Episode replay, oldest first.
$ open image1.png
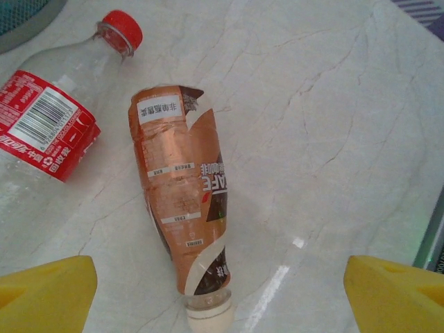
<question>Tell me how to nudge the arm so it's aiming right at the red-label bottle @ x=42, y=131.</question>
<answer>The move is 0.101 metres to the left and 0.023 metres up.</answer>
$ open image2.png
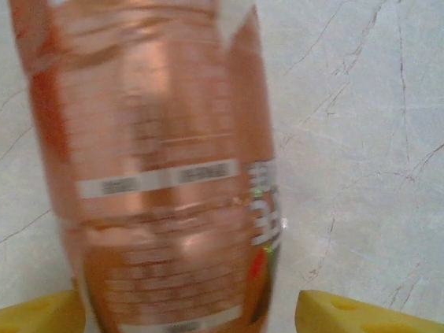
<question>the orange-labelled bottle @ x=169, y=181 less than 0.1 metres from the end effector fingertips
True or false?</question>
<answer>True.</answer>
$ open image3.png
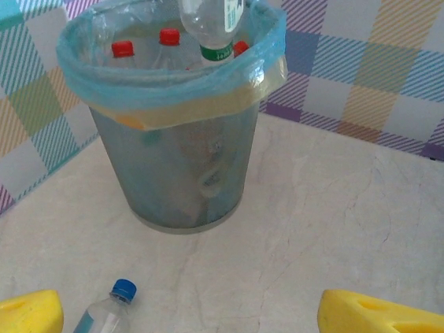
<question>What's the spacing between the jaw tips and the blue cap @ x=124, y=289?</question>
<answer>It measures 0.337 metres.</answer>
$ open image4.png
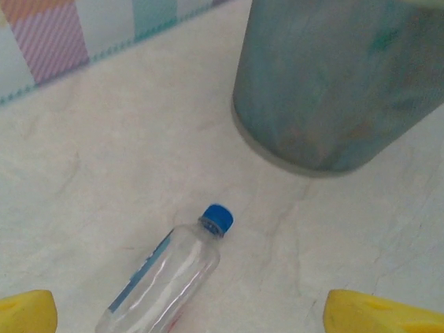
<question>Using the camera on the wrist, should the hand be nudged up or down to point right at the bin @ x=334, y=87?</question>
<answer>I'd say up.</answer>
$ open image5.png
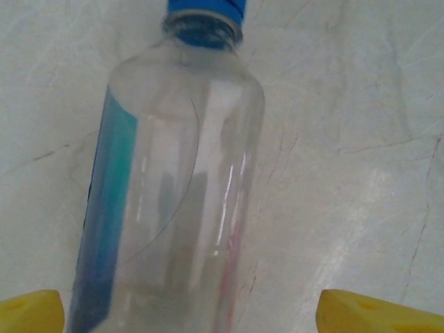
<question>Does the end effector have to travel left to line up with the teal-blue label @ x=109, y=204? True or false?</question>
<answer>True.</answer>
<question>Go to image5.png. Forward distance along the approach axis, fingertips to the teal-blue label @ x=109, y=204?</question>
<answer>0.015 metres along the approach axis.</answer>
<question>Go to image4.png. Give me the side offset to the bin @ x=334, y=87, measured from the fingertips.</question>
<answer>For the bin @ x=334, y=87: 0.130 metres to the right.</answer>
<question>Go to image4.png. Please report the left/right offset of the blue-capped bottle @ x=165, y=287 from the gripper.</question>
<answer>Roughly 0.020 metres to the left.</answer>
